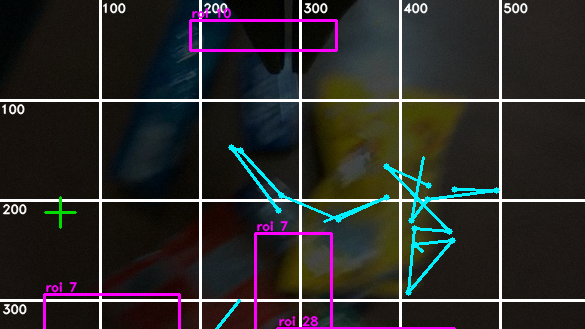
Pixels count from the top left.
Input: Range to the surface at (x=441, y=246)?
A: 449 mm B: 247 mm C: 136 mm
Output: B: 247 mm
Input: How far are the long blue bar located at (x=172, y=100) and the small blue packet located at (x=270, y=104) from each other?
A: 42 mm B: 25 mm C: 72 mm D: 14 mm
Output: C: 72 mm
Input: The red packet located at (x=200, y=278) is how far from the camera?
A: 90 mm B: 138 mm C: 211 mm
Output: C: 211 mm
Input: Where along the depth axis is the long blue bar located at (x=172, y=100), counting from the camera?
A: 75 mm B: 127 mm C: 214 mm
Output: C: 214 mm
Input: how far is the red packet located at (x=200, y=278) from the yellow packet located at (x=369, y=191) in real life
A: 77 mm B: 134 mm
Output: B: 134 mm
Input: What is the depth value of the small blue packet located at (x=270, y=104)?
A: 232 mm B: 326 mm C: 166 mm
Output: A: 232 mm
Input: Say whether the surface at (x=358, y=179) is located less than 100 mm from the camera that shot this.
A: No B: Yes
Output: A: No
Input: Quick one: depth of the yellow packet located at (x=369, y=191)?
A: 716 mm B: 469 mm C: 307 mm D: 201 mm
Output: D: 201 mm
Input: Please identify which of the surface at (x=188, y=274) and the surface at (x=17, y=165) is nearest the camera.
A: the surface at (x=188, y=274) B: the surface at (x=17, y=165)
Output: A: the surface at (x=188, y=274)
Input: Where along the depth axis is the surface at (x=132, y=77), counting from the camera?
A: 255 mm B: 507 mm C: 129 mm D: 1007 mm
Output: A: 255 mm
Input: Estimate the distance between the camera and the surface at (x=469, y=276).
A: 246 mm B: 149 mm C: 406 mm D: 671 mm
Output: A: 246 mm
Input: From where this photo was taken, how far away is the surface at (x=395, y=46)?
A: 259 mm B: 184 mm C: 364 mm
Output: A: 259 mm
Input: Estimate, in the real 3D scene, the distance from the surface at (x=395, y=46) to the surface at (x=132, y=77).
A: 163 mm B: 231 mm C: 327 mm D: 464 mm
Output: B: 231 mm
